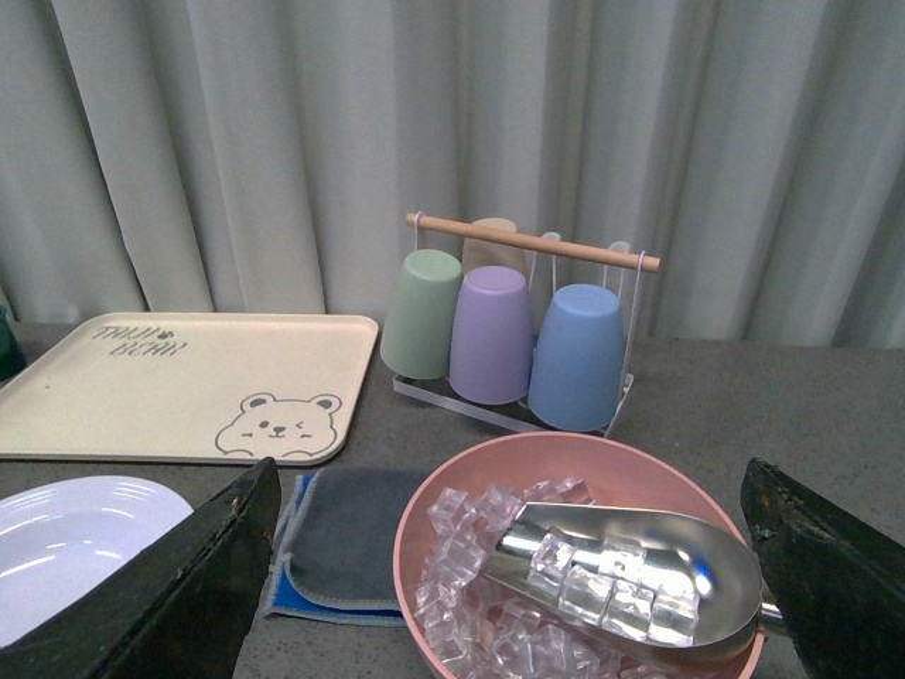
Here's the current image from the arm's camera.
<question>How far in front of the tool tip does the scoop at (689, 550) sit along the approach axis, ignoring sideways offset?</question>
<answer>5 inches</answer>
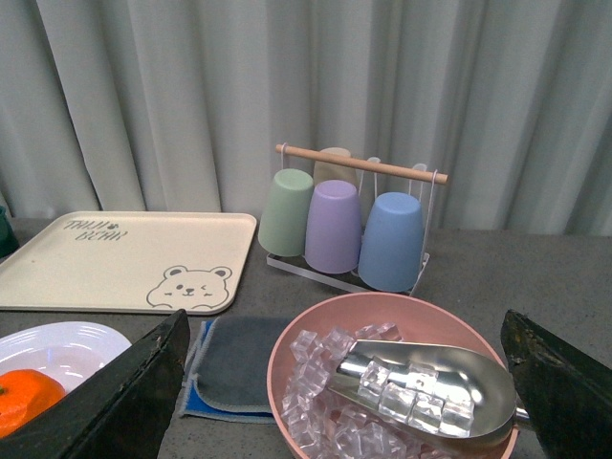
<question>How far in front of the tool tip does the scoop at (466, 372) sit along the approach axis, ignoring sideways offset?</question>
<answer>5 inches</answer>
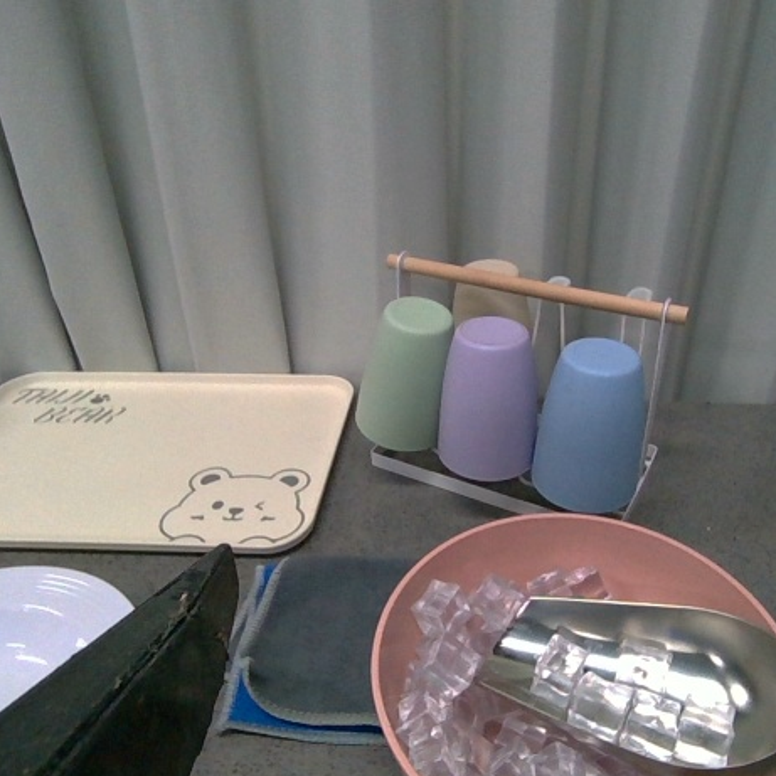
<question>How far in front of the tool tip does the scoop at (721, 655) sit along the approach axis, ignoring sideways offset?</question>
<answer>5 inches</answer>
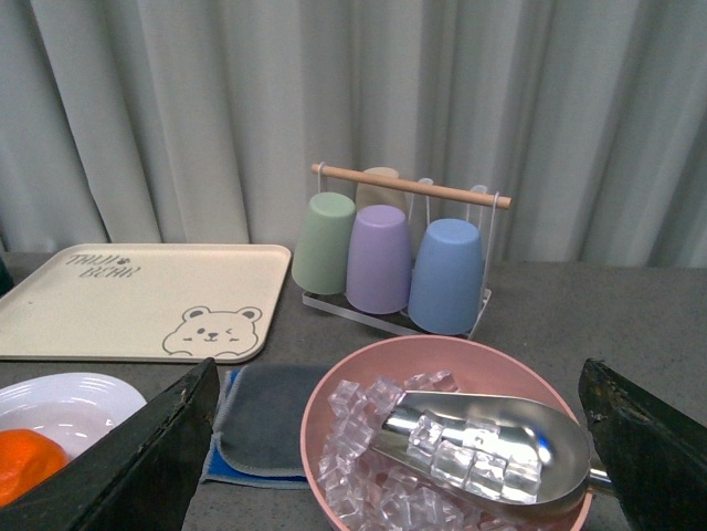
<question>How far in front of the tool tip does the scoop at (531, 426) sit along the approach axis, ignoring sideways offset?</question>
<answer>5 inches</answer>
